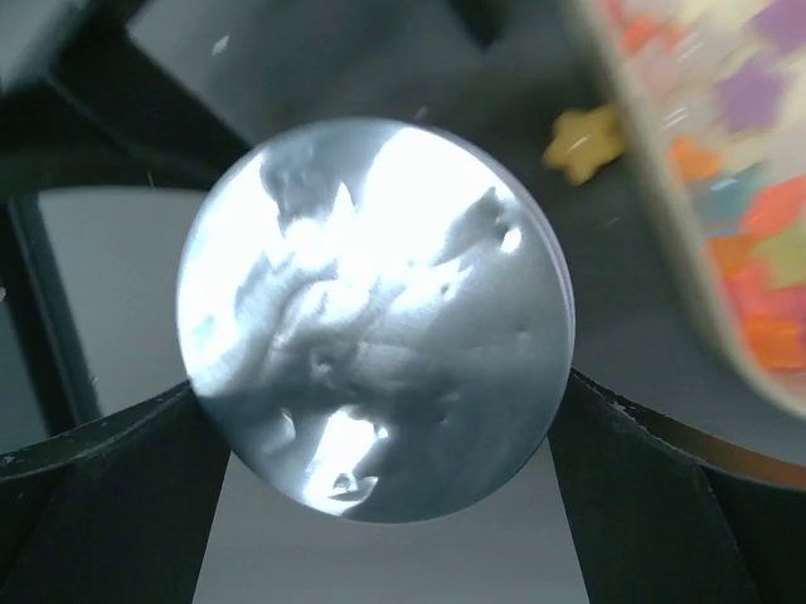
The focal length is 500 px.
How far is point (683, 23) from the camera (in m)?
0.145
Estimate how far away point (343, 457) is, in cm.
10.1
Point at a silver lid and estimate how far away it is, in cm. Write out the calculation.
Pixel: (375, 307)
Endpoints: (179, 273), (568, 368)
Size in the image = sqrt((568 - 179)^2 + (368 - 273)^2) = 400 px
Actual size: about 8.0 cm
Depth = focal length * actual size / size in the image = 500 * 8.0 / 400 = 10.0 cm
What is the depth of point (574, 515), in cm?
12.0
